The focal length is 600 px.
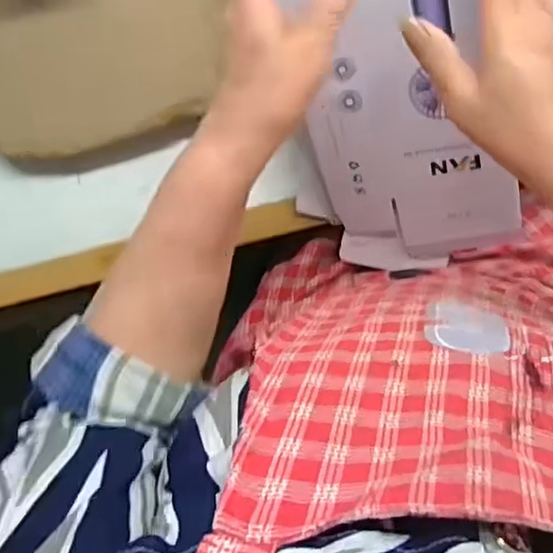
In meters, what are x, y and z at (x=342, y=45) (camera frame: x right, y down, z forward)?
(0.044, -0.152, 0.375)

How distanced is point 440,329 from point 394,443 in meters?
0.08

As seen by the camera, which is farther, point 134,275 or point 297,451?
point 134,275

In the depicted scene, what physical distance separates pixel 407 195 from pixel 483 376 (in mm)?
212

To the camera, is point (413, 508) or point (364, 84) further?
point (364, 84)

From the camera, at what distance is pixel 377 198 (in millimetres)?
458

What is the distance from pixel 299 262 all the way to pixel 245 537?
0.31m

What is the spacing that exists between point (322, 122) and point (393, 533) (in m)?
0.28

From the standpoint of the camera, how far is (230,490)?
228mm

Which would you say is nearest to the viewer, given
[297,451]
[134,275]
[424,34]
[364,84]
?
[297,451]

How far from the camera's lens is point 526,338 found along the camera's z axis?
29.9 centimetres

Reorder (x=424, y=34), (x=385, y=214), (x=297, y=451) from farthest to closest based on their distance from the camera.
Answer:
1. (x=385, y=214)
2. (x=424, y=34)
3. (x=297, y=451)

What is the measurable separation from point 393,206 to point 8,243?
1.101 feet

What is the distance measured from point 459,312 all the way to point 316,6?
0.18 m

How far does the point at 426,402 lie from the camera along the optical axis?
268 mm

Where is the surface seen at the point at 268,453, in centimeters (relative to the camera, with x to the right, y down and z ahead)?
(-0.2, 6.8, 24.5)

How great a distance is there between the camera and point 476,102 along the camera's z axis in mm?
289

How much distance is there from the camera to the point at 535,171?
28.8 centimetres

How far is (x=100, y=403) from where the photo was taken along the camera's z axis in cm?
32.5

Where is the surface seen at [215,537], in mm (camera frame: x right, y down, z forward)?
(-19, 86, 213)

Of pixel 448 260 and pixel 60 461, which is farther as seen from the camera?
pixel 448 260

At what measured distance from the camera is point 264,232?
0.48m

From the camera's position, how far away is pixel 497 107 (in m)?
0.28
